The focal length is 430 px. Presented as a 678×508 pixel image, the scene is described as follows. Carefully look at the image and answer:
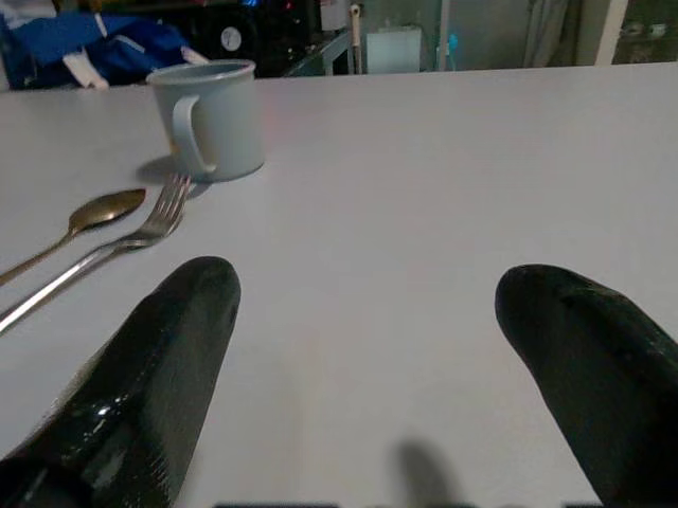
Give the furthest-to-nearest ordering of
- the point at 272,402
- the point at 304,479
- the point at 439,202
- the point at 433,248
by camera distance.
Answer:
the point at 439,202 > the point at 433,248 > the point at 272,402 > the point at 304,479

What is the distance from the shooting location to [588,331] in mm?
71

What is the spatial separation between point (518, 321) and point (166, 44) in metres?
0.901

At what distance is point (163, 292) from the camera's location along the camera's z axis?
0.077 meters

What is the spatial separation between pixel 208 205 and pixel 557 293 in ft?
0.843

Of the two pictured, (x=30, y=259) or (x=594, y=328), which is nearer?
(x=594, y=328)

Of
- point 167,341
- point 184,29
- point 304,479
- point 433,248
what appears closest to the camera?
point 167,341

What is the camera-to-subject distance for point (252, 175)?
13.36 inches

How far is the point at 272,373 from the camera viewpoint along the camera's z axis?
6.49 inches

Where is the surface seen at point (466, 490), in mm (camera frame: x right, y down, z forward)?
(37, 71, 124)

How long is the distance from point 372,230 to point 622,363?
193 millimetres

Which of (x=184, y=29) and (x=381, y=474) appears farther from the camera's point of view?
(x=184, y=29)

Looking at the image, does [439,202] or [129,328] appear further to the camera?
[439,202]

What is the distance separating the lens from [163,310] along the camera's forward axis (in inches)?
2.78

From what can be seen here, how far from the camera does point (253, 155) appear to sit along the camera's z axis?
33.7cm

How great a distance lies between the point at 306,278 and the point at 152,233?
111mm

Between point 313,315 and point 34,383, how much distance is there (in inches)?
4.52

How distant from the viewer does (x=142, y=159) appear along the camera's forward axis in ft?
1.287

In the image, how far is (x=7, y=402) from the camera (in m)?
0.161

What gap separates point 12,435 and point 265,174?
0.233 meters

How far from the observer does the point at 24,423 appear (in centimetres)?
15.3

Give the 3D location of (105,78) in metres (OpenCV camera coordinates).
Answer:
(-0.446, -0.321, 0.800)

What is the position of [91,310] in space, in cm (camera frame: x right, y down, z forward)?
(-12.2, 3.0, 20.6)
